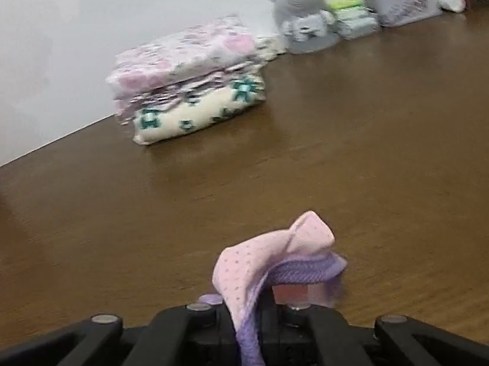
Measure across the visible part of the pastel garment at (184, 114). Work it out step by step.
Real size ≈ 15.7 cm
Edges: (135, 131), (264, 88)
Size in pixels = √((264 - 135)² + (131 - 88)²) = 136 px
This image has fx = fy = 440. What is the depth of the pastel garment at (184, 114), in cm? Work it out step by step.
Distance from the camera = focal length × real size / size in pixels = 440 × 15.7 / 136 = 50.8 cm
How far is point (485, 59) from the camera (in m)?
0.421
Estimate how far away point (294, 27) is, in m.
0.630
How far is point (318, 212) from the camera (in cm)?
30.6
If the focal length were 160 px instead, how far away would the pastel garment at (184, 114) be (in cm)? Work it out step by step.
Distance from the camera = focal length × real size / size in pixels = 160 × 15.7 / 136 = 18.5 cm
